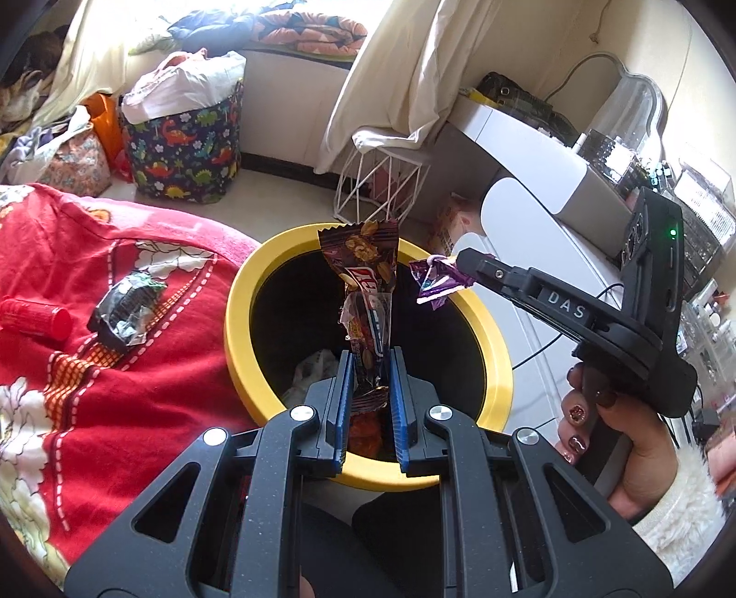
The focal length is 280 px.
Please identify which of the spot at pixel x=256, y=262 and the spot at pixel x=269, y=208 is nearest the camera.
the spot at pixel x=256, y=262
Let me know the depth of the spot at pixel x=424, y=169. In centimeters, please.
113.2 centimetres
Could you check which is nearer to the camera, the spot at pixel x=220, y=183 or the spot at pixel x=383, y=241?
the spot at pixel x=383, y=241
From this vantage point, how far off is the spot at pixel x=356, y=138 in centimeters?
101.4 centimetres
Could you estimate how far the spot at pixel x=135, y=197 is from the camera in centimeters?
89.8 centimetres
